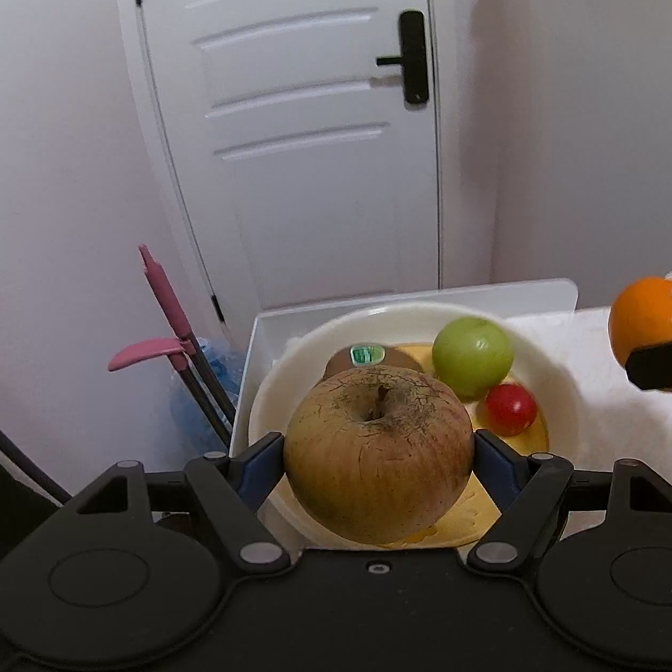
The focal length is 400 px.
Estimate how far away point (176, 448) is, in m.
0.968
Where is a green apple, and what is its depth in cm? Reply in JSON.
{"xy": [473, 356], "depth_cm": 23.6}
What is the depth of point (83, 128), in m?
0.585
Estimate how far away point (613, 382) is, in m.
0.268
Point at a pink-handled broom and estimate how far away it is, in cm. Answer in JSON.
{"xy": [165, 298], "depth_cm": 37.2}
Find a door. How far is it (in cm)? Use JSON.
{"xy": [298, 137], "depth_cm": 96.5}
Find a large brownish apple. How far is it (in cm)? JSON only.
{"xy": [379, 447], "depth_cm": 11.8}
